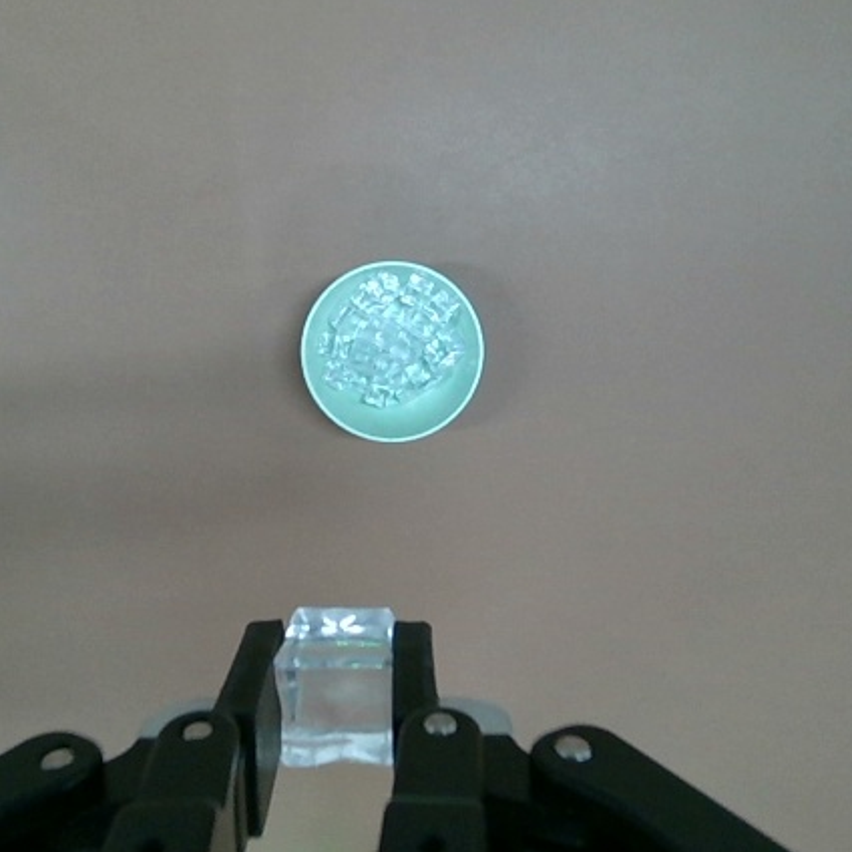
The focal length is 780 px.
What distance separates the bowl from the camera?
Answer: 60.1 cm.
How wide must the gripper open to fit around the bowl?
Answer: 13.6 cm.
